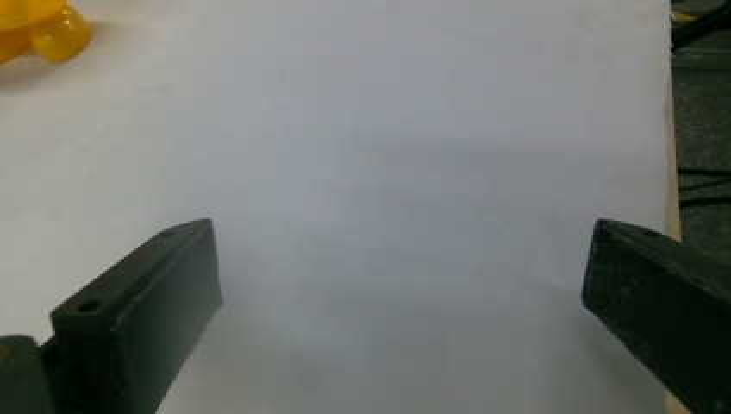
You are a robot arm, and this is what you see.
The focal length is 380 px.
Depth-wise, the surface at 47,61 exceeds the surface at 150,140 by 2.5 in.
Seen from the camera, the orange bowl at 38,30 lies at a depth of 9.2 in.
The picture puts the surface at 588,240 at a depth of 4.7 in.
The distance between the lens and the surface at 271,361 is 4.6 in.
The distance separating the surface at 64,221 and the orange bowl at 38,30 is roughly 6.1 in.
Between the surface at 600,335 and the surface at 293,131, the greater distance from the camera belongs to the surface at 293,131.
